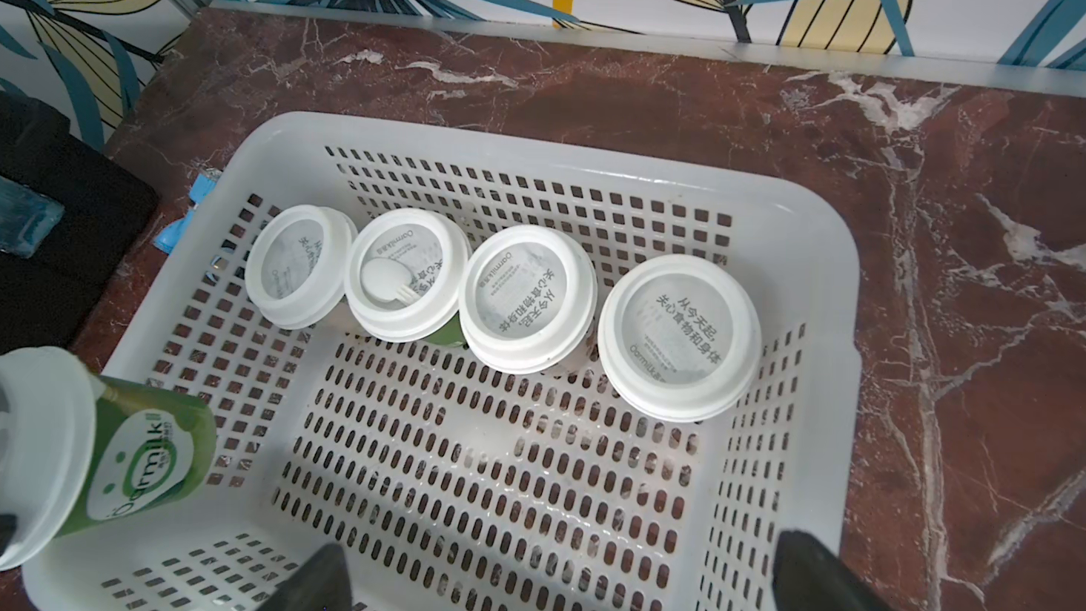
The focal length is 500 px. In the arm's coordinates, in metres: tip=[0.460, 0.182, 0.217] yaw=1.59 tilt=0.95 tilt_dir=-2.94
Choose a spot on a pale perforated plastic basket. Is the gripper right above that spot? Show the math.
Pale perforated plastic basket: pixel (554, 534)
Going straight down, the gripper lands at: (649, 546)
Error right in the image ~ -0.052 m
Error up in the image ~ 0.005 m
Image right, in the arm's axes = (cos(yaw), sin(yaw)) = (cos(1.59), sin(1.59)) = (-0.019, 1.000)
Image up, in the arm's axes = (-sin(yaw), cos(yaw)) = (-1.000, -0.019)
Move = error right * image right + error up * image up = -0.052 * (-0.019, 1.000) + 0.005 * (-1.000, -0.019) = (-0.004, -0.052) m
Target = tip + move = (0.460, 0.182) + (-0.004, -0.052) = (0.456, 0.130) m
Length of the move = sqrt((-0.004)**2 + (-0.052)**2) = 0.052 m
Lined up (within 0.02 m)? 0.052 >= 0.02, so no
